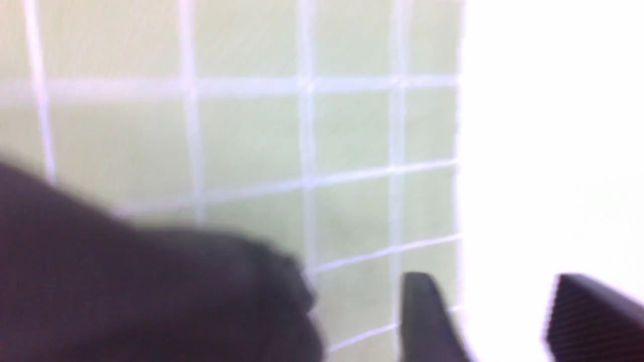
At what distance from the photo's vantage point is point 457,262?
242 millimetres

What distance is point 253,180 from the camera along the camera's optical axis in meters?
0.18

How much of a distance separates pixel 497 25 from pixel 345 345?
16.8 centimetres

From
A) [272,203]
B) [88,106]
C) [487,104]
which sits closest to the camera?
[88,106]

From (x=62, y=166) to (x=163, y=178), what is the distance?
32 millimetres

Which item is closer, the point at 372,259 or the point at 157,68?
the point at 157,68

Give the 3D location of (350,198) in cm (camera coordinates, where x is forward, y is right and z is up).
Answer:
(20.8, 0.9, -0.4)

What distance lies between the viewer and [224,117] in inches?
6.87

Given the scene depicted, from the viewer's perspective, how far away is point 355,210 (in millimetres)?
210

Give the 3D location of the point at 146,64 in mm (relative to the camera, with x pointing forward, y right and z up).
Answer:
(158, -64, 43)

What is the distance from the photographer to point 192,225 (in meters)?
0.18

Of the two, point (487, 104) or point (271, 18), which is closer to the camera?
point (271, 18)

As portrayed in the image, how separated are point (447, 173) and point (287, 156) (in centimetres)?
8.7

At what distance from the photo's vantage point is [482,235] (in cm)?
24.0

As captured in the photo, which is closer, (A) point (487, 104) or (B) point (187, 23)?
(B) point (187, 23)

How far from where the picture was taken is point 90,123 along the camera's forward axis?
0.506ft

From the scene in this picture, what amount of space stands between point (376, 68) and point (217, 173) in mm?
83

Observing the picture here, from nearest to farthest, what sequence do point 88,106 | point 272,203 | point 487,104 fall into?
point 88,106 < point 272,203 < point 487,104

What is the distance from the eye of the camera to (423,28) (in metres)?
0.21

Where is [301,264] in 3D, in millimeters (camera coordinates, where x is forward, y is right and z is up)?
(200, -13, -33)

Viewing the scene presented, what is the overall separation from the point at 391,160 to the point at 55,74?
0.447 ft

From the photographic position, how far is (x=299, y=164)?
193mm

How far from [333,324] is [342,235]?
0.04 m
